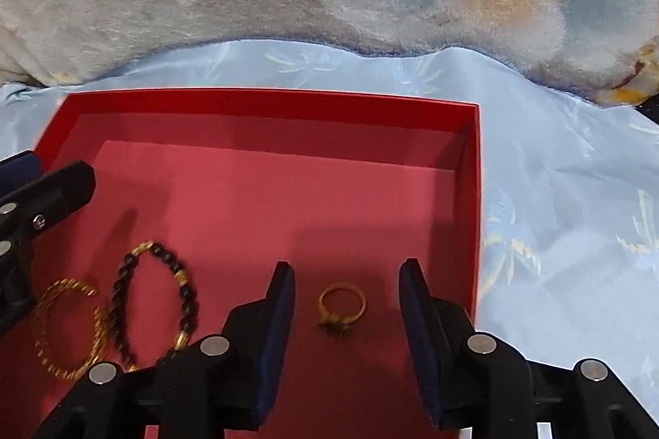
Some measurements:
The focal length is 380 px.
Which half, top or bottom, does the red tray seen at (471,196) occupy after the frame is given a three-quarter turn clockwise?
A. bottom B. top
B
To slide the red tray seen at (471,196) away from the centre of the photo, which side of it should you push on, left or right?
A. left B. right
A
